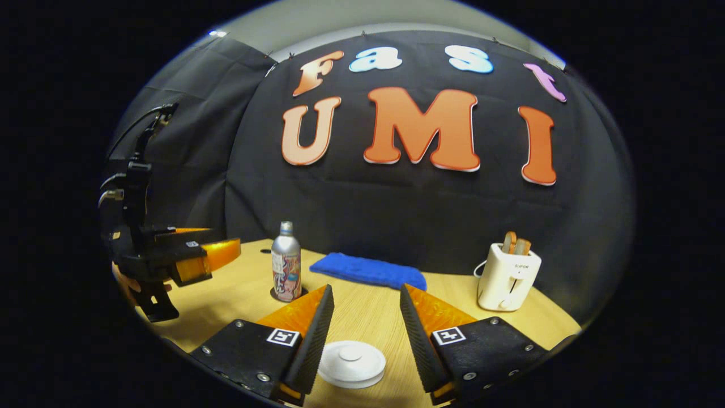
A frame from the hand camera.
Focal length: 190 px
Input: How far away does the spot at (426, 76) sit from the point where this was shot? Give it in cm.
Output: 46
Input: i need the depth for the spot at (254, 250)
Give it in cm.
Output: 61
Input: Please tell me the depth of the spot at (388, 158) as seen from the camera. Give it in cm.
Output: 55
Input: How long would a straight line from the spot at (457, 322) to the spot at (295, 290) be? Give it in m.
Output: 0.35
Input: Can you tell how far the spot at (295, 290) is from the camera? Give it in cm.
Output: 33
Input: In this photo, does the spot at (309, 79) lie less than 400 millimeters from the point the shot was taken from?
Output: no
